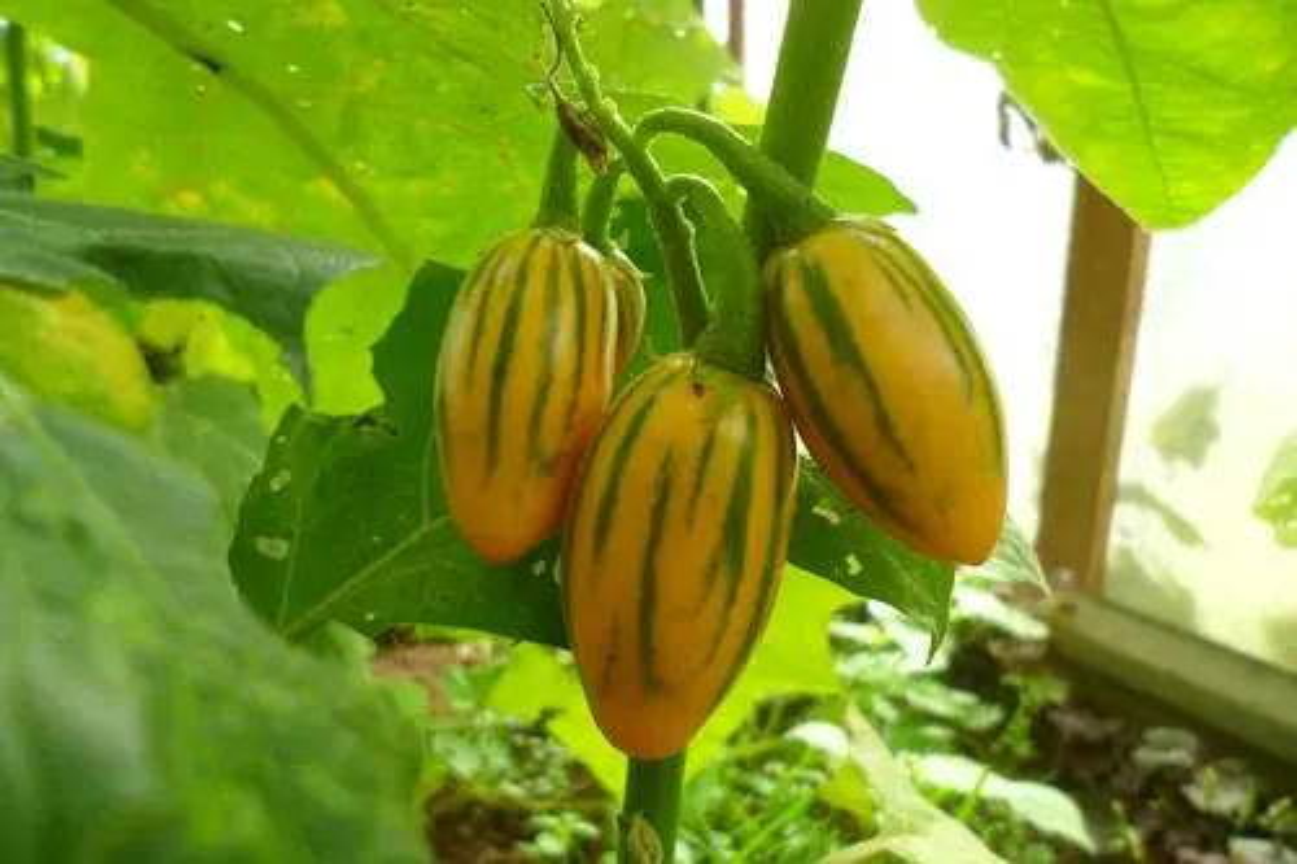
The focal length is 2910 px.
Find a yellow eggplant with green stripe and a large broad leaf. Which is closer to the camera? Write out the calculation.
Yellow eggplant with green stripe: at (675, 546), depth ~ 52.8 cm
Large broad leaf: at (408, 546), depth ~ 63.5 cm
Depths: 52.8 < 63.5
Closer: yellow eggplant with green stripe
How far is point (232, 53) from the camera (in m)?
0.792
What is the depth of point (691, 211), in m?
0.592
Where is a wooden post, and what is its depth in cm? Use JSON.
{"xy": [1090, 387], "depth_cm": 186.9}
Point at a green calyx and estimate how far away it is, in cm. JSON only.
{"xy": [725, 281], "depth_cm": 55.8}
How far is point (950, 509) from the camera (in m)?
0.536
